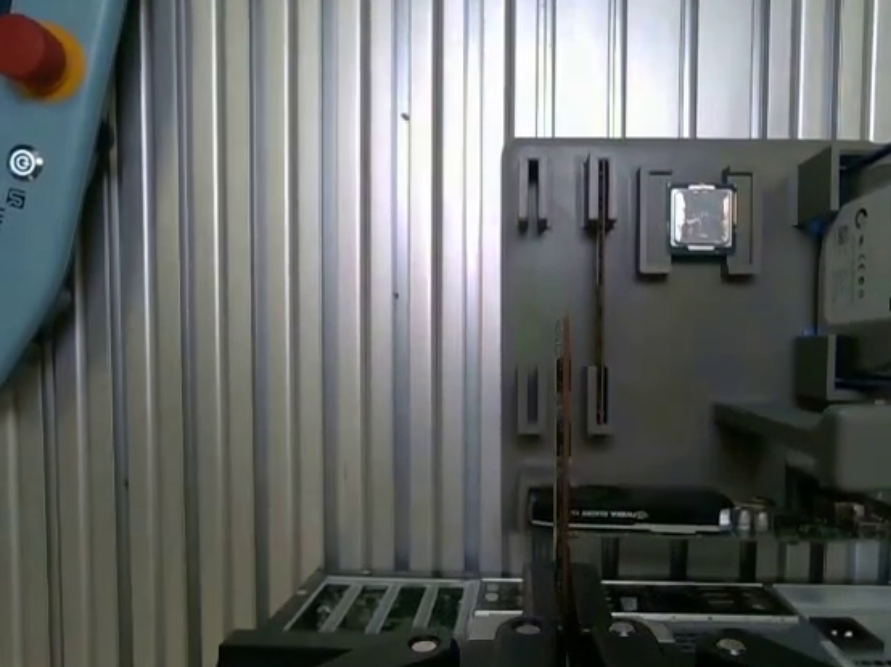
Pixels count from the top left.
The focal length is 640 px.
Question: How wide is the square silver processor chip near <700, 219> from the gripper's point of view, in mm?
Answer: 35 millimetres

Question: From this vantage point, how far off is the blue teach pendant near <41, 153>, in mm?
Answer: 306 millimetres

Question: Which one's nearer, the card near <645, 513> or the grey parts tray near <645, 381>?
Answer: the card

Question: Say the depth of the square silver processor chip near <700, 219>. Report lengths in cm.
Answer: 33.1 centimetres

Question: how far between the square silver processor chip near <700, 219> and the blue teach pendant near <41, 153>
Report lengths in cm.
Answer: 32.9 centimetres

